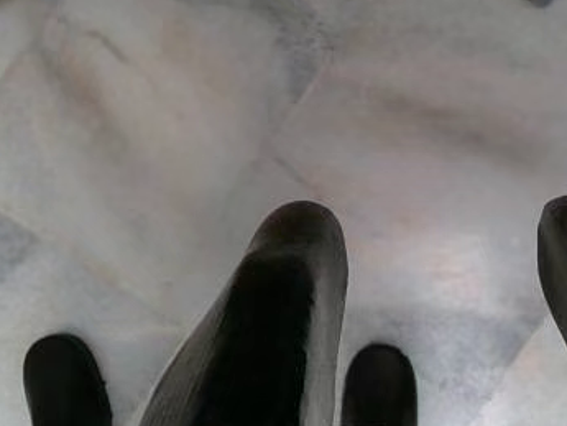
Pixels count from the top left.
How far off is the point at (359, 2) from whoever took this picture? Measure in cm. Round it. Tell me briefly. Maybe 69 centimeters.
depth of the point at (416, 186)
Measure in cm. Round it. Tell me briefly. Somewhere near 67 centimeters.
Say the depth of the point at (401, 239). Measure in cm. Round it. Tell me briefly. Around 66 centimeters.
how far is it the point at (347, 9) to the point at (401, 239)
Measure in cm. Round it. Tell me briefly. Just about 25 centimeters.
